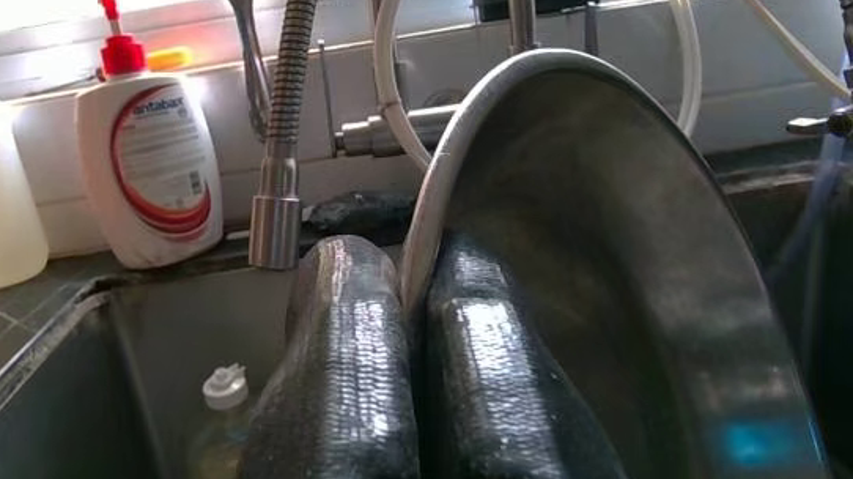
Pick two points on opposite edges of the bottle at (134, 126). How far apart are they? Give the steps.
Physical size ~ 8.6 cm
Endpoints: (79, 141), (201, 110)
Apparent size = sqrt((201 - 79)**2 + (141 - 110)**2) = 126 px
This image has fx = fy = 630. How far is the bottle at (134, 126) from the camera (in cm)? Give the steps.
Distance = focal length * physical size / apparent size = 630 * 8.6 / 126 = 43.0 cm
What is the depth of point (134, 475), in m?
0.441
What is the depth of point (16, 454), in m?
0.313
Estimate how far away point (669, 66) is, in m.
0.462
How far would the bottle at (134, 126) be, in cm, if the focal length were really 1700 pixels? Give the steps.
Distance = focal length * physical size / apparent size = 1700 * 8.6 / 126 = 116.0 cm
